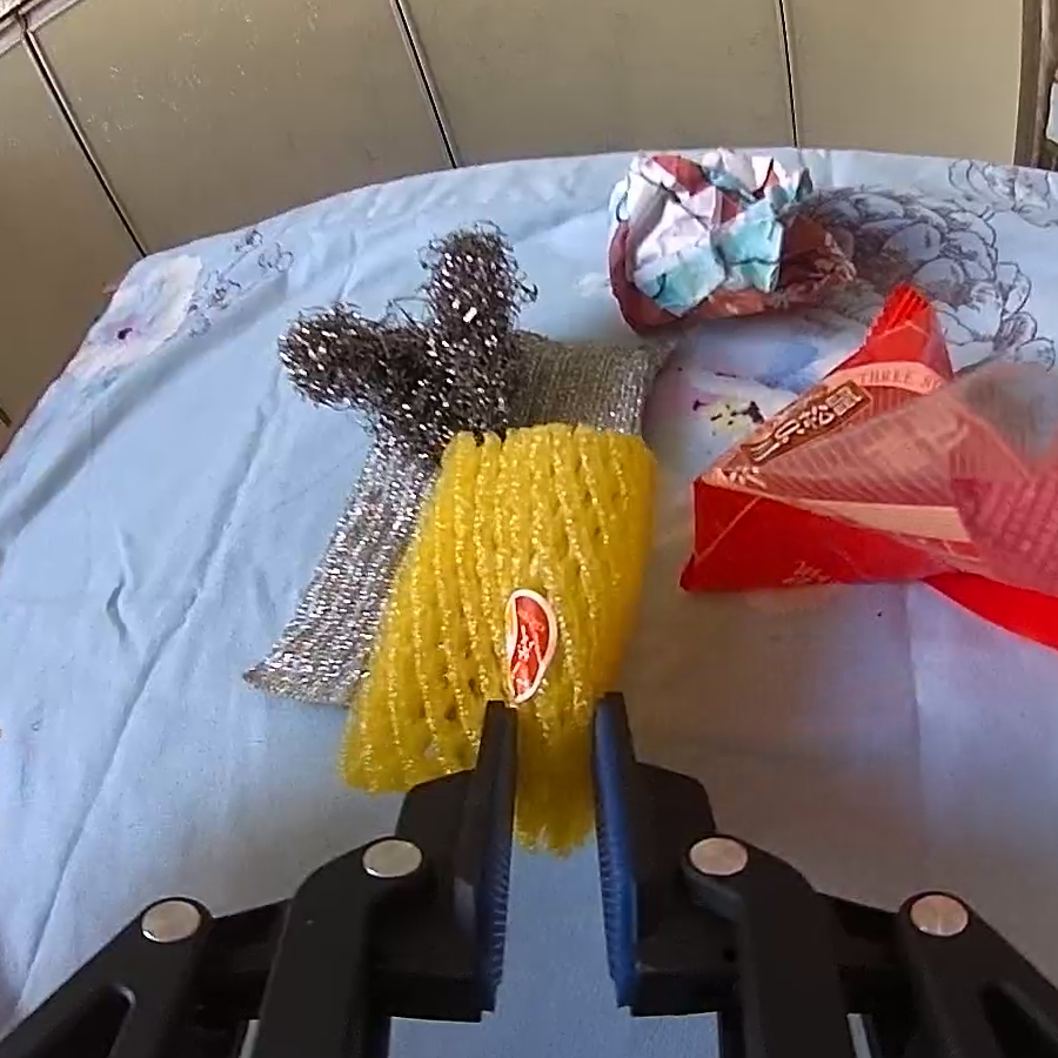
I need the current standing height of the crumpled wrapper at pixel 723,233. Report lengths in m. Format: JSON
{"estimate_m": 0.047}

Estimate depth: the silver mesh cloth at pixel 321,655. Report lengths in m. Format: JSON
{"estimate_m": 0.166}

